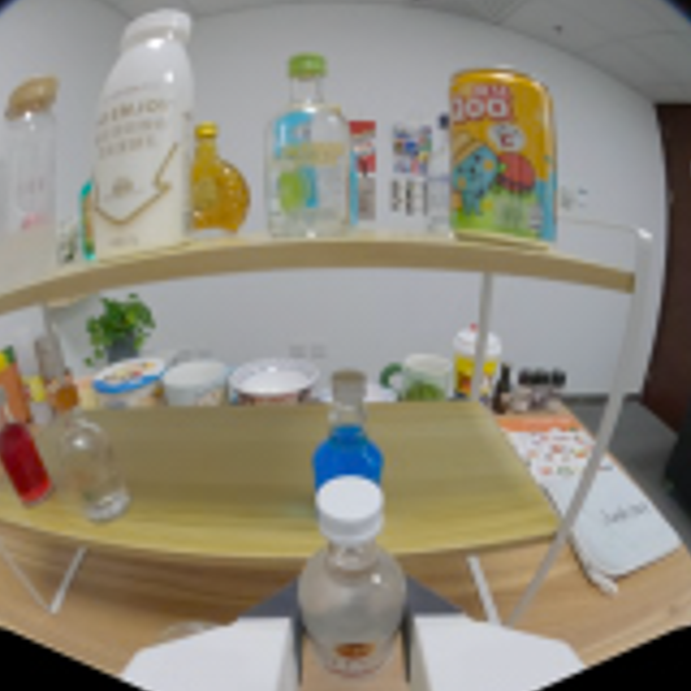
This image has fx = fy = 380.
Q1. Where in the image can you see a white cap?
A1. (351, 511)

Q2. Of the blue bottle located at (347, 455) and point (287, 321), which one is farther from the camera?
A2. Point (287, 321)

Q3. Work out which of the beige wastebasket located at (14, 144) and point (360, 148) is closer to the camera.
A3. Not in this picture

Q4. Is a wooden shelf visible?
A4. Yes

